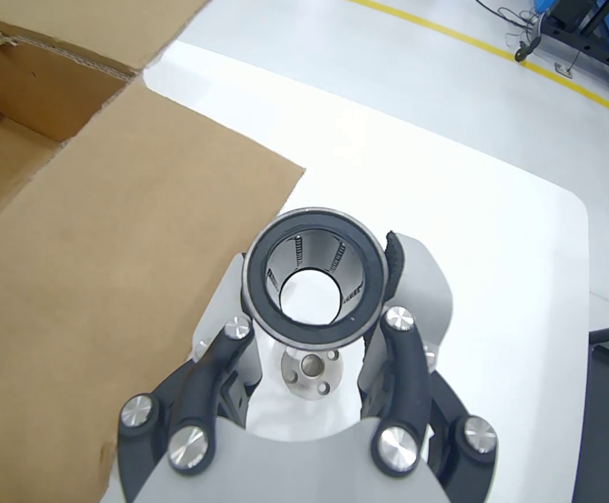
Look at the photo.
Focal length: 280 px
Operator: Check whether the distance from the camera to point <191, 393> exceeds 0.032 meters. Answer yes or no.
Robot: yes
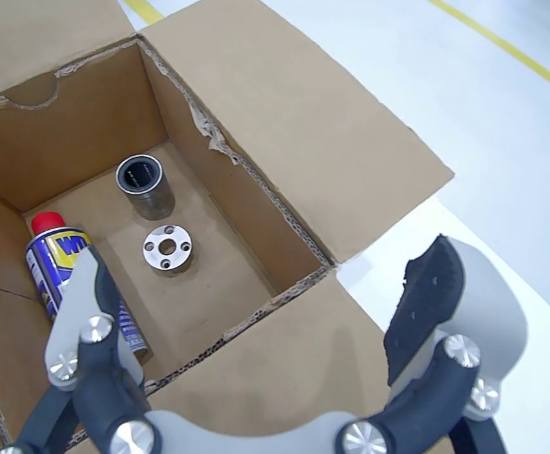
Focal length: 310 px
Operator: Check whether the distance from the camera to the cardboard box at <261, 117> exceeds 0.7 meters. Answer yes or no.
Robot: no
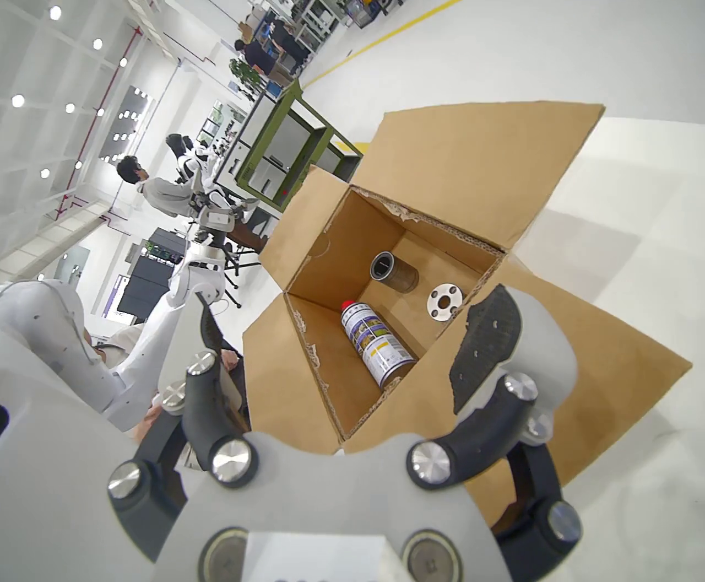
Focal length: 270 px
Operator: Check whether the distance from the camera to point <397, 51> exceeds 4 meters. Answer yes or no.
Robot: no
